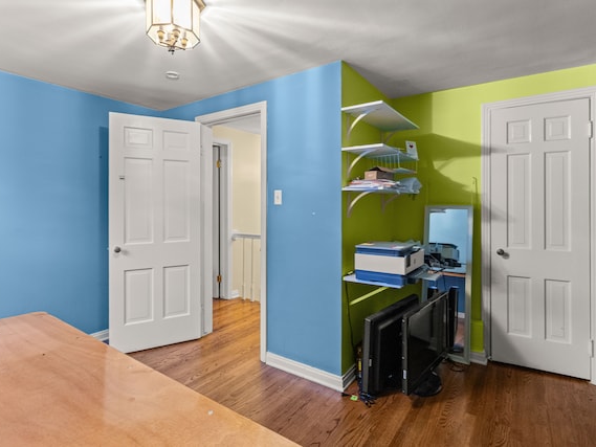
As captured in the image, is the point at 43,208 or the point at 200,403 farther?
the point at 43,208

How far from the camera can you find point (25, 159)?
8.79ft

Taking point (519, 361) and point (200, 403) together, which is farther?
point (519, 361)

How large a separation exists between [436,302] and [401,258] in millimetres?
516

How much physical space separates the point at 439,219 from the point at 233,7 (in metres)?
2.32

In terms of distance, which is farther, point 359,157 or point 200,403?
point 359,157

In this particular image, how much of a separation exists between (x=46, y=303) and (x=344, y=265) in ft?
8.12

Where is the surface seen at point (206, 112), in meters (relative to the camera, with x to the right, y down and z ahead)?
(-0.87, -1.05, 3.24)

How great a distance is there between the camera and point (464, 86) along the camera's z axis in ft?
9.77

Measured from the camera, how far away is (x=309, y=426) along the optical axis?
2031 mm

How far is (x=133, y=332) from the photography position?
117 inches

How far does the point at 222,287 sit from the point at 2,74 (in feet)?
10.6

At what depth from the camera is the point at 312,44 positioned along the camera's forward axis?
2.19 metres

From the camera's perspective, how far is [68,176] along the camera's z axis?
2.93 meters

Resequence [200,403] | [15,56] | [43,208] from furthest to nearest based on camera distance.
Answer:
1. [43,208]
2. [15,56]
3. [200,403]

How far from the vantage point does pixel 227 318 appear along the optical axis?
12.9 ft

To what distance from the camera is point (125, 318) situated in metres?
2.95

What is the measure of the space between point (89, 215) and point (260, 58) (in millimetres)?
2076

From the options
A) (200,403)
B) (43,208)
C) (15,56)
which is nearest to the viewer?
(200,403)

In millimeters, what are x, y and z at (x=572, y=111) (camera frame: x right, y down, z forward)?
(2021, -827, 2623)

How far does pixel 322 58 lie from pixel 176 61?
1.02 metres

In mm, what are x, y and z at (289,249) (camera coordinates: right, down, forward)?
(-69, 206, 2710)

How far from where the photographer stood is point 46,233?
281 centimetres
